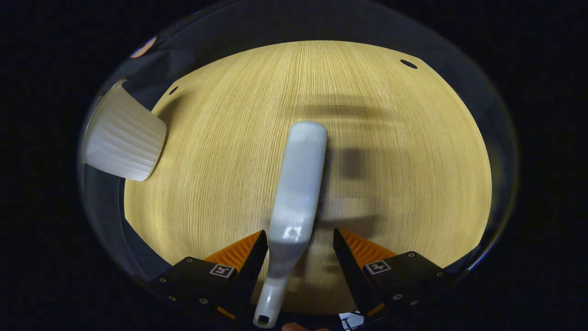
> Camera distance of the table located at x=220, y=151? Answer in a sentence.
The camera sees the table located at x=220, y=151 at a depth of 0.192 m.
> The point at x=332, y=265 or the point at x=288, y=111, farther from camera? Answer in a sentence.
Between the point at x=332, y=265 and the point at x=288, y=111, the one lying at greater depth is the point at x=288, y=111.
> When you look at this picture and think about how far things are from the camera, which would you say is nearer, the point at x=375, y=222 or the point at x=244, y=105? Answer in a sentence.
Comparing how far the point at x=375, y=222 and the point at x=244, y=105 are from the camera, the nearer is the point at x=375, y=222.
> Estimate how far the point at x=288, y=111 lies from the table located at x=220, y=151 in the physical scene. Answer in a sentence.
The segment joining the table located at x=220, y=151 and the point at x=288, y=111 has a length of 0.118 m.
